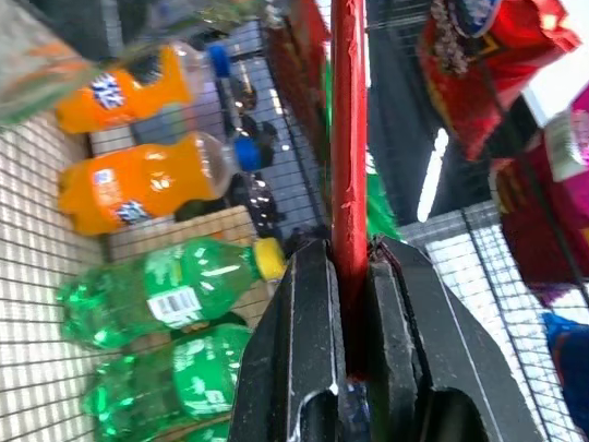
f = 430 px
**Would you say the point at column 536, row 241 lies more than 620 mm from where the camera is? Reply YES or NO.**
NO

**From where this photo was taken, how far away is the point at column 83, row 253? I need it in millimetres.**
358

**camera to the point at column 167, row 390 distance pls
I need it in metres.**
0.293

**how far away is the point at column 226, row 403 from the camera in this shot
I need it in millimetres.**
294

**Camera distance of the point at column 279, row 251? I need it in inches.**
12.3

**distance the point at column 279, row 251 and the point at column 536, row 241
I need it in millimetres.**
184

